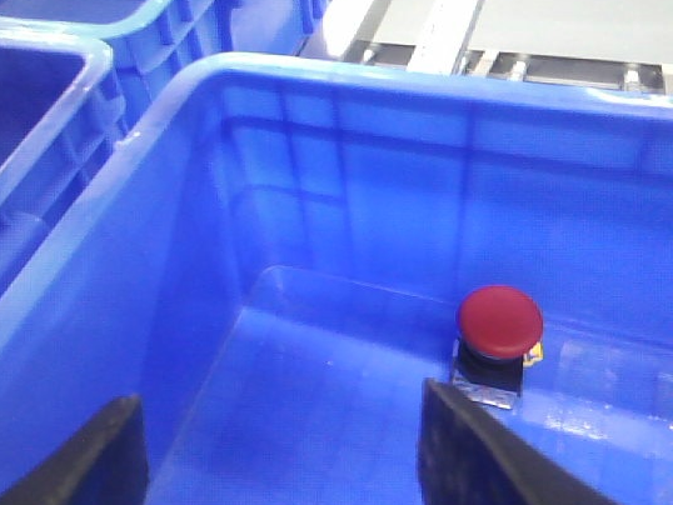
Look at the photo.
If the gripper closed right now aiming at the red button at 499,319, on which side of the red button at 499,319, from the camera's view, would the gripper close, left or right?
left
If the gripper was sweeping rightward in the camera view to line up with the red button at 499,319 and stopped now, which describes its error, overshot or stopped short?
stopped short
